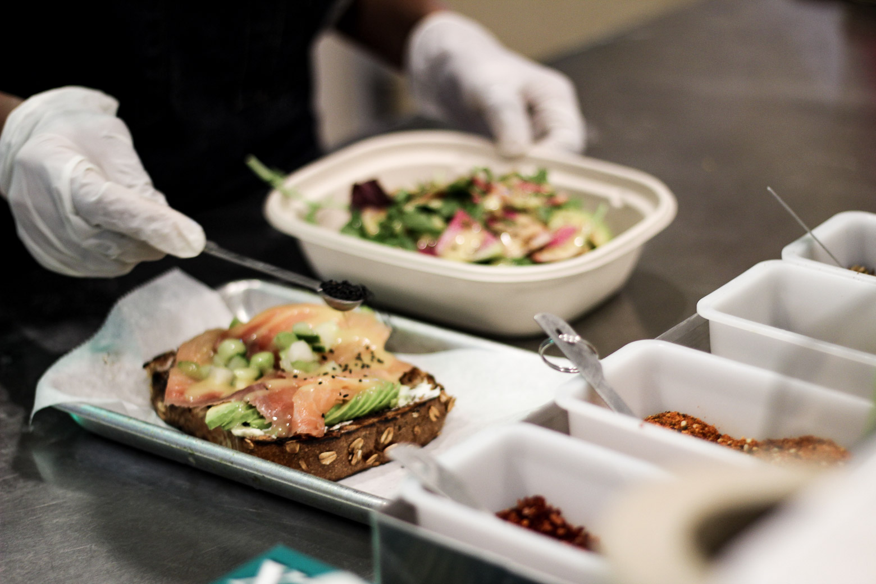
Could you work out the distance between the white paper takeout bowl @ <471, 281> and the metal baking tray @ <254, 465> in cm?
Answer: 15.8
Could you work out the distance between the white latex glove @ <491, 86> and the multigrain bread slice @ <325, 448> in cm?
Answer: 35.5
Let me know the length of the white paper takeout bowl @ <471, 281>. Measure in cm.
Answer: 21.0
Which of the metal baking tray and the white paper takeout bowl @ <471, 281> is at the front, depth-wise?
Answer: metal baking tray
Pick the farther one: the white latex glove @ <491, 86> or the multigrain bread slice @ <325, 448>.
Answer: white latex glove
